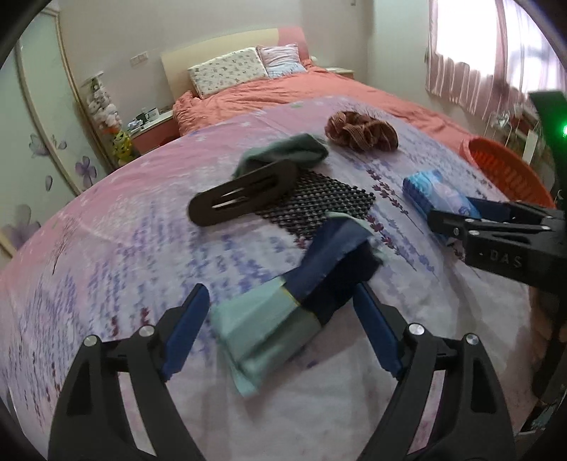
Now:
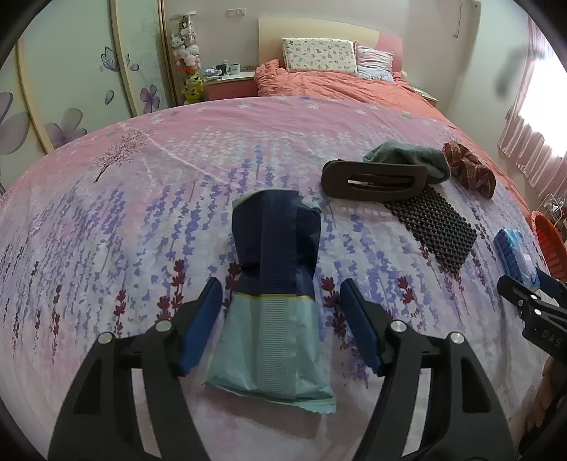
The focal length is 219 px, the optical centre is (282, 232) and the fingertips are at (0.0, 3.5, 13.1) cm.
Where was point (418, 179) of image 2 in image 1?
[282, 174]
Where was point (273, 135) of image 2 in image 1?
[164, 185]
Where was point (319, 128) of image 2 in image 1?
[203, 161]
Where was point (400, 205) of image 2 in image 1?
[272, 206]
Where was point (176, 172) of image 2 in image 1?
[100, 247]
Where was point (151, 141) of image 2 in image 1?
[81, 225]
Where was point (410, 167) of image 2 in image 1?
[268, 168]
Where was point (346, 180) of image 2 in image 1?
[211, 207]
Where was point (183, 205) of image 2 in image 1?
[108, 274]
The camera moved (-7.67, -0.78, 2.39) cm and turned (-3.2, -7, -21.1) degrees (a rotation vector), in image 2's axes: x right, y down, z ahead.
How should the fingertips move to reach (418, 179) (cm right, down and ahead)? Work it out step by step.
In image 1: (282, 174)
Lens distortion: too large to triangulate
Depth: about 16.1 cm
Right of the camera: about 12.0 cm
Down from the camera: about -4.7 cm
From the fingertips = (right, down, depth) - fingertips = (12.0, -4.7, 16.1) - (0.0, 3.5, 13.1) = (12.0, -8.2, 3.0) cm
Would closing now pinch that exact spot? no
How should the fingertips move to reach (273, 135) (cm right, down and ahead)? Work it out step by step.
In image 1: (164, 185)
Lens distortion: too large to triangulate
Depth: about 23.3 cm
Right of the camera: about -1.0 cm
Down from the camera: about -11.1 cm
From the fingertips = (right, down, depth) - fingertips = (-1.0, -11.1, 23.3) - (0.0, 3.5, 13.1) = (-1.0, -14.6, 10.2) cm
Would closing now pinch that exact spot? no
